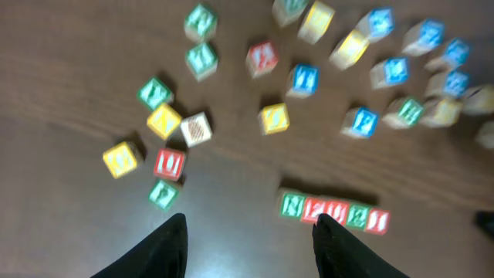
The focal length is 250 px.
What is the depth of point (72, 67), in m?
0.313
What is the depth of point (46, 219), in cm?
30.8
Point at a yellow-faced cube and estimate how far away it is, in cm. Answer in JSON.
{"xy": [122, 157], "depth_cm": 29.3}
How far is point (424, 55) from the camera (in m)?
0.380
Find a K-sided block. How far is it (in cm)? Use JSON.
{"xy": [304, 74], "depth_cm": 32.2}
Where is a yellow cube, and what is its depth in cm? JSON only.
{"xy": [273, 115], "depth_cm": 31.7}
